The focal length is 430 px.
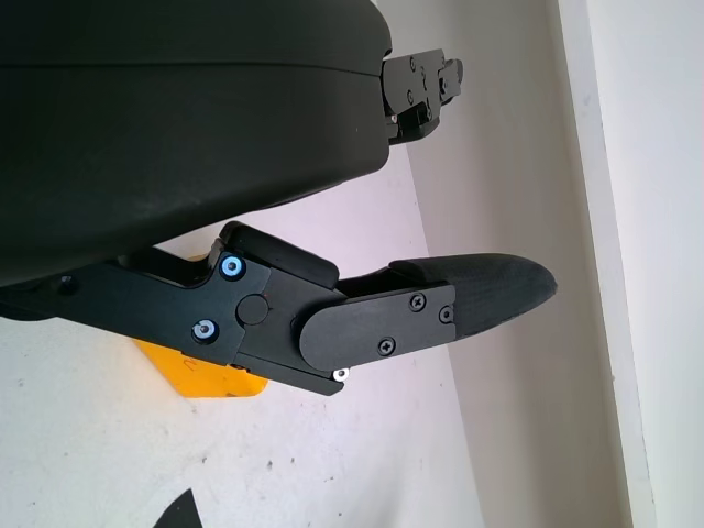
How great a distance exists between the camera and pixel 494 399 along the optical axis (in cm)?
58.0

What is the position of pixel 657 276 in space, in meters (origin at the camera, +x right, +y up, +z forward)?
(0.349, -0.019, 0.488)

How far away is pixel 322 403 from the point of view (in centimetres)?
28.1

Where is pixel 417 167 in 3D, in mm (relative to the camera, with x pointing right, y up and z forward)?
(85, 119, 553)

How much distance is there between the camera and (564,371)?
0.55 m

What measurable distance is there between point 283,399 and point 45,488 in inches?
4.97

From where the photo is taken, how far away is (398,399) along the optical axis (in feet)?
1.31

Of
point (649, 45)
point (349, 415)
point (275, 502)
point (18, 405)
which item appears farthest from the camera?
point (649, 45)

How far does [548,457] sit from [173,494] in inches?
21.74

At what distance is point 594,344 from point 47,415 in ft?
1.84

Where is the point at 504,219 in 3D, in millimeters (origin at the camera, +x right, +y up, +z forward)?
(189, 51, 533)

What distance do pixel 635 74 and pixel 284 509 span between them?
0.53 metres

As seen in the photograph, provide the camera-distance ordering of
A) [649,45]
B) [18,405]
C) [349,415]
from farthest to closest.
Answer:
[649,45] > [349,415] > [18,405]

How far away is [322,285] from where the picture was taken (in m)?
0.08

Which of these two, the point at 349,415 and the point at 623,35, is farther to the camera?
the point at 623,35

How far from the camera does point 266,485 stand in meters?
0.22

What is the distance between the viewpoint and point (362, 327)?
3.37 inches

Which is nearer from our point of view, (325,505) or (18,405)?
(18,405)

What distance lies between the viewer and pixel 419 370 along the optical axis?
46.3 centimetres

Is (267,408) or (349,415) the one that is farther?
(349,415)

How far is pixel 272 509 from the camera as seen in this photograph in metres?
0.22

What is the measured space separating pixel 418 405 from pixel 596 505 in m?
0.34

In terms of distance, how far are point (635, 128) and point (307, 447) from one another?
1.549 ft
